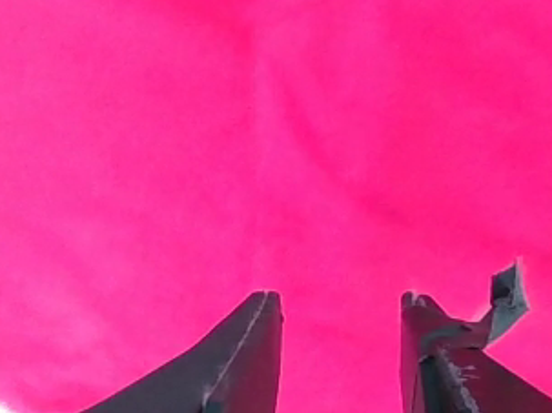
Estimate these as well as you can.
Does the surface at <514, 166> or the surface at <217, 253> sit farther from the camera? surface at <217, 253>
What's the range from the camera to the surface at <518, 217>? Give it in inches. 9.1
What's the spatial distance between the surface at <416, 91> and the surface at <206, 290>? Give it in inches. 4.1
